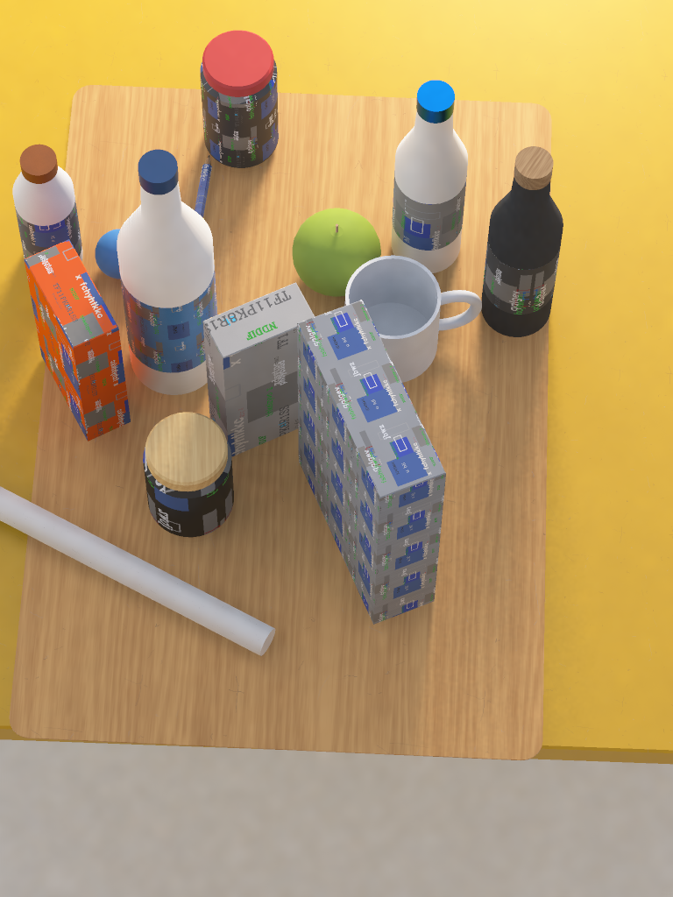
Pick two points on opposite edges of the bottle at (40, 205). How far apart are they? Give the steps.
Actual size ≈ 4.9 cm
Opposite edges: (16, 209), (75, 200)
Size in the image = √((75 − 16)² + (209 − 200)²) = 60 px
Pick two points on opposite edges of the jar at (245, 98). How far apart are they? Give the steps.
Actual size ≈ 6.4 cm
Opposite edges: (202, 101), (277, 97)
Size in the image = √((277 − 202)² + (101 − 97)²) = 75 px
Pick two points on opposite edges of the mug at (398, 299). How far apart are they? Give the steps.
Actual size ≈ 8.7 cm
Opposite edges: (362, 265), (437, 336)
Size in the image = √((437 − 362)² + (336 − 265)²) = 103 px
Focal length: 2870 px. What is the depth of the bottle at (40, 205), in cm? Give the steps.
Depth = focal length × actual size ÷ size in the image = 2870 × 4.9 ÷ 60 = 234.4 cm
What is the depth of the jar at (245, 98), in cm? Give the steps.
Depth = focal length × actual size ÷ size in the image = 2870 × 6.4 ÷ 75 = 244.9 cm
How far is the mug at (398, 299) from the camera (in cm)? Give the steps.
Depth = focal length × actual size ÷ size in the image = 2870 × 8.7 ÷ 103 = 242.4 cm
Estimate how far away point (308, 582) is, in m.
2.340
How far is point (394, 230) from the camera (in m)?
2.443
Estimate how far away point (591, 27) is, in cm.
258.6
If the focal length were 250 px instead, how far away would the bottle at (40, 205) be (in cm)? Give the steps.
Depth = focal length × actual size ÷ size in the image = 250 × 4.9 ÷ 60 = 20.4 cm
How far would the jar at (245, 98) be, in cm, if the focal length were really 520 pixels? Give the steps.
Depth = focal length × actual size ÷ size in the image = 520 × 6.4 ÷ 75 = 44.4 cm
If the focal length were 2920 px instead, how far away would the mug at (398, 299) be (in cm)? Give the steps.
Depth = focal length × actual size ÷ size in the image = 2920 × 8.7 ÷ 103 = 246.6 cm
